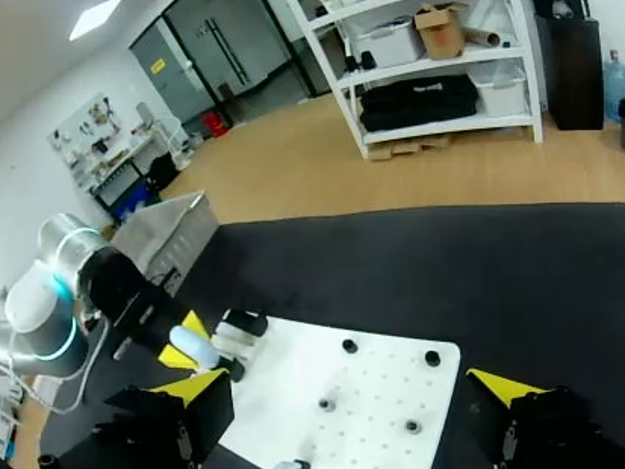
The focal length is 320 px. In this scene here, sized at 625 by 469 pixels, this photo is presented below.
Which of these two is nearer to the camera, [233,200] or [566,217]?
[566,217]

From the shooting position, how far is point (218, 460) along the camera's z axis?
0.865 feet

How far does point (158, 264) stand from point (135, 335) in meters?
0.205

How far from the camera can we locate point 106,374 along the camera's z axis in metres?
0.469

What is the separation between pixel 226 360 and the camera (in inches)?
12.90

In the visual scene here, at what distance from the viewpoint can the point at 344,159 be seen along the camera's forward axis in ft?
7.366

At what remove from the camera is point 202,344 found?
0.290 meters

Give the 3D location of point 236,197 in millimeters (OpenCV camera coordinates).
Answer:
(-630, -311, 2605)

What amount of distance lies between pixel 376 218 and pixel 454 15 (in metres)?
1.514

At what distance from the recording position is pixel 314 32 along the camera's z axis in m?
1.572

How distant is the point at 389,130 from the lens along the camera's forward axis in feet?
6.468

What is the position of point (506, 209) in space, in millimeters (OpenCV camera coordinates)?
(223, -34, 325)

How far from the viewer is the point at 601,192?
3.425ft

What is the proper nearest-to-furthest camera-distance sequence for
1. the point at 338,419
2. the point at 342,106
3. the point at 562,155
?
the point at 338,419 → the point at 562,155 → the point at 342,106

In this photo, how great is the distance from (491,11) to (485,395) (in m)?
2.115

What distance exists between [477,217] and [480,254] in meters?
0.060

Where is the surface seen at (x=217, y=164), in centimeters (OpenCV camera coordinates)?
(-111.8, -82.3, 356.5)

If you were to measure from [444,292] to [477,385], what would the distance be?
0.213 meters

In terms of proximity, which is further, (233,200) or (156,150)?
(156,150)

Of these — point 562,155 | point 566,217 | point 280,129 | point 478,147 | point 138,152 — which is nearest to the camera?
point 566,217

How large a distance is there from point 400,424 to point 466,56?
5.571 ft

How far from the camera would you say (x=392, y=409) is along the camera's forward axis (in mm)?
228

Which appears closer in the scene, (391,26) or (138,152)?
(391,26)
